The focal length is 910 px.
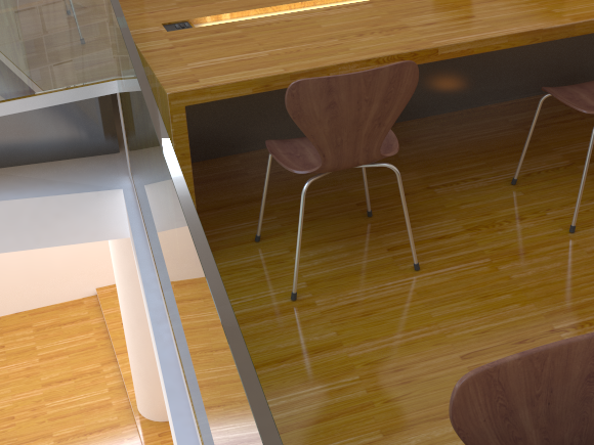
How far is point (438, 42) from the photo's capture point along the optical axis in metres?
2.85

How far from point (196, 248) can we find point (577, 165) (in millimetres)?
2220

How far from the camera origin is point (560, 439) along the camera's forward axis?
149 cm

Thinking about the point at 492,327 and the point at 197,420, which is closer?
the point at 197,420

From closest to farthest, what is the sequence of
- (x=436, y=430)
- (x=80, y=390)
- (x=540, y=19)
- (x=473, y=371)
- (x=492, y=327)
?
(x=473, y=371) → (x=436, y=430) → (x=492, y=327) → (x=540, y=19) → (x=80, y=390)

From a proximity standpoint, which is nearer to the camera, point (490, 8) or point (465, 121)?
point (490, 8)

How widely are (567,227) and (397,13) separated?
0.92 m

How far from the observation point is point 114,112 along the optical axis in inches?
158

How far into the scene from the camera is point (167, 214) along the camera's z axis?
6.73ft

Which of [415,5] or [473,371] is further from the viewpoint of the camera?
[415,5]

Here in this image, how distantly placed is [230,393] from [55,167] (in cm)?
238

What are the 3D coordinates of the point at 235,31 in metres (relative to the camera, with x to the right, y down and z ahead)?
(-0.21, -0.63, 3.02)

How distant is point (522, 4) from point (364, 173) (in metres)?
0.81

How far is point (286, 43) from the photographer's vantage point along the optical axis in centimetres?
290

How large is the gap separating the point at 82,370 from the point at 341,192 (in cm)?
446

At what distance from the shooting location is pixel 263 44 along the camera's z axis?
2.90 metres

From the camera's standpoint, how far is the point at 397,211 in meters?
3.16

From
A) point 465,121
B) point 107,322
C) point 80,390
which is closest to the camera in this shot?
point 465,121

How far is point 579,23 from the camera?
296 cm

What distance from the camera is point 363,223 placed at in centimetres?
310

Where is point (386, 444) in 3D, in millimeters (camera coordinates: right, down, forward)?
(218, 541, 2203)

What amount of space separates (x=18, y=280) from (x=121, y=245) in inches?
91.9

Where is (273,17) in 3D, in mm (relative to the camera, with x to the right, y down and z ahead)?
(-79, -700, 3120)
